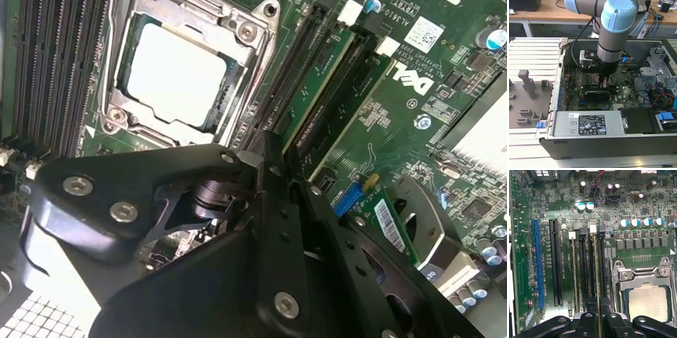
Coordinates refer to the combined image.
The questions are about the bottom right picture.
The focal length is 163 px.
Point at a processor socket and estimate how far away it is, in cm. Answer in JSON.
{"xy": [647, 299], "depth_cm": 17.6}
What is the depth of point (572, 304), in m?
0.175
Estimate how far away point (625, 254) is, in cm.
18.3
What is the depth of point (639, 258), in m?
0.184
